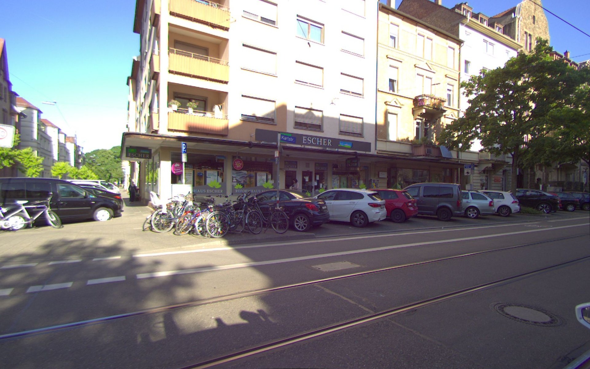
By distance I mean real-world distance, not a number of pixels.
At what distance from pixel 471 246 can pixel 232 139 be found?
11.3 metres

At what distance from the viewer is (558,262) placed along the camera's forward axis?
6.30 m

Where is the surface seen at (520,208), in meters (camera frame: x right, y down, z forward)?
(14.50, 1.33, 19.65)

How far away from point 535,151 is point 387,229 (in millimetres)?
29251

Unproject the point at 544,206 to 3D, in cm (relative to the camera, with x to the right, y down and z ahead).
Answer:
(1677, 126, 2053)

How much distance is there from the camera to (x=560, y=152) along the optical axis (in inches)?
1063

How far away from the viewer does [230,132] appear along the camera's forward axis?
16.8 m

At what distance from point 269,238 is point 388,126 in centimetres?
1839

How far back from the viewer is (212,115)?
16127 millimetres

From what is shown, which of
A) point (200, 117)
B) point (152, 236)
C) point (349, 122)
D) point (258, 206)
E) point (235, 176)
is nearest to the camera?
point (152, 236)

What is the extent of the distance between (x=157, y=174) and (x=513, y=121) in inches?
820

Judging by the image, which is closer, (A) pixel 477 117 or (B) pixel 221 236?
(B) pixel 221 236

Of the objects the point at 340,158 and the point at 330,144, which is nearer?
the point at 330,144

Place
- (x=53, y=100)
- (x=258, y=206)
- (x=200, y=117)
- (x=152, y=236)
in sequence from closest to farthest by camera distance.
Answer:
1. (x=152, y=236)
2. (x=258, y=206)
3. (x=200, y=117)
4. (x=53, y=100)

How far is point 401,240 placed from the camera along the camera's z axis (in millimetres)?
8530

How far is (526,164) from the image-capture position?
31.2 metres

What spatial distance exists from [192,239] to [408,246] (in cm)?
564

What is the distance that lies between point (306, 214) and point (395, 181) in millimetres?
16026

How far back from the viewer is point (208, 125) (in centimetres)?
1598

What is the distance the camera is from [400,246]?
778cm

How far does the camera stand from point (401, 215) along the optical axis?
1345 cm

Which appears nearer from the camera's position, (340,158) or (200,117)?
(200,117)

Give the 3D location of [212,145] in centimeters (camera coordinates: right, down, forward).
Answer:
(-460, -214, 1635)
